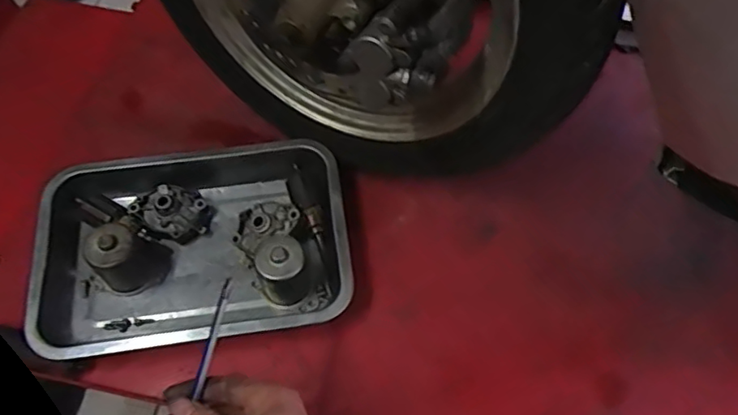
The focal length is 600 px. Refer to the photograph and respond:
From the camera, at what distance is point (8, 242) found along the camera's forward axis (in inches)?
25.44

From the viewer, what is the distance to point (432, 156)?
575mm

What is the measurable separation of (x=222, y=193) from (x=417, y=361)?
28.6 centimetres

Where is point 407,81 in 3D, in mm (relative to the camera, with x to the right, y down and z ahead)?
(29, -94, 443)

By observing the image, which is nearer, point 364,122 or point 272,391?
point 272,391

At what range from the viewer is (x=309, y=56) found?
0.510 m

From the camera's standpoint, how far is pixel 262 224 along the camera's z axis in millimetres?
622

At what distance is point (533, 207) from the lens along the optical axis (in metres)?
0.693

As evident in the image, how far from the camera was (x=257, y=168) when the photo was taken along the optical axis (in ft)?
2.203

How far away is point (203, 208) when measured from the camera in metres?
0.650

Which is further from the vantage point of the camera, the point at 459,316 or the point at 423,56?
the point at 459,316

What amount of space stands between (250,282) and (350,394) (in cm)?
15.5

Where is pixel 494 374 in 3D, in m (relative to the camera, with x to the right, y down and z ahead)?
(0.121, 0.160, 0.574)

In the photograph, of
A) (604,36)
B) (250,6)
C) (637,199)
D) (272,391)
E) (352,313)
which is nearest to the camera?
(272,391)

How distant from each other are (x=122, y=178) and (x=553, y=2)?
0.475 metres

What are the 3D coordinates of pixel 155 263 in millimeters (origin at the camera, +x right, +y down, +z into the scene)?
(-225, 59, 629)

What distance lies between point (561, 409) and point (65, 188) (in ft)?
1.785

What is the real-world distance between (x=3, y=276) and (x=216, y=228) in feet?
0.732

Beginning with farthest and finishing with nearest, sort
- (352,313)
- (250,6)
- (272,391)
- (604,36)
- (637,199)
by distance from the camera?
1. (637,199)
2. (352,313)
3. (250,6)
4. (604,36)
5. (272,391)

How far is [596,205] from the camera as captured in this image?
703 mm

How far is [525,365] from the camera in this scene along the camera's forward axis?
58.2 centimetres

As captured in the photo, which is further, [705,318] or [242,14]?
[705,318]

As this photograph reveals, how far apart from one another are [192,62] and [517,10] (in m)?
0.512
